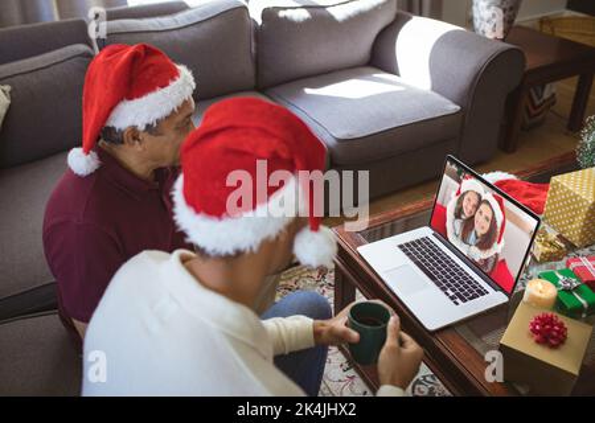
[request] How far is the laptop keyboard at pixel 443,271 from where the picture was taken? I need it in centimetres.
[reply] 203.5 cm.
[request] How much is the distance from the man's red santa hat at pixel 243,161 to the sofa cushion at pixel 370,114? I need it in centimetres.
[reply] 150.2 cm.
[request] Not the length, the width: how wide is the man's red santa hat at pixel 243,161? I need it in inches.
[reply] 11.6 in.
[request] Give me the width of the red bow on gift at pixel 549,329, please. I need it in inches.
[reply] 3.1 in.
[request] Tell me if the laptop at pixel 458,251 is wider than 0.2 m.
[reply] Yes.
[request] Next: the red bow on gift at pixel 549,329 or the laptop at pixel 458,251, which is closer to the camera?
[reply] The red bow on gift.
